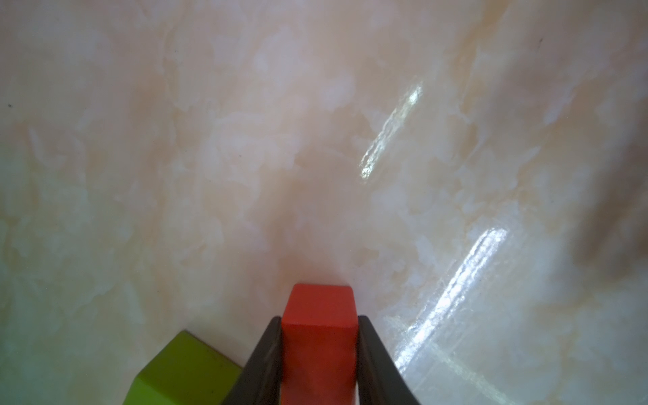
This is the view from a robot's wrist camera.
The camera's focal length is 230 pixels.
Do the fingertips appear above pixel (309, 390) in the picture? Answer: yes
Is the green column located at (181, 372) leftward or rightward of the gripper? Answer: left
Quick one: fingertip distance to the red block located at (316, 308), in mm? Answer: 11 millimeters
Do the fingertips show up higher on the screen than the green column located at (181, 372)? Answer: yes
